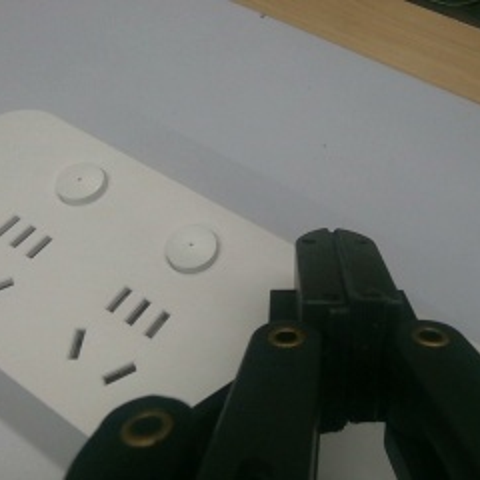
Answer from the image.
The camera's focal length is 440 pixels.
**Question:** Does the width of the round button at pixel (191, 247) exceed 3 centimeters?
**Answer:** no

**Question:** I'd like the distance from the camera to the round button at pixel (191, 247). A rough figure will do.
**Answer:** approximately 0.12 meters

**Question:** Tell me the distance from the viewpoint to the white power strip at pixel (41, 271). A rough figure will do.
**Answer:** approximately 0.11 meters

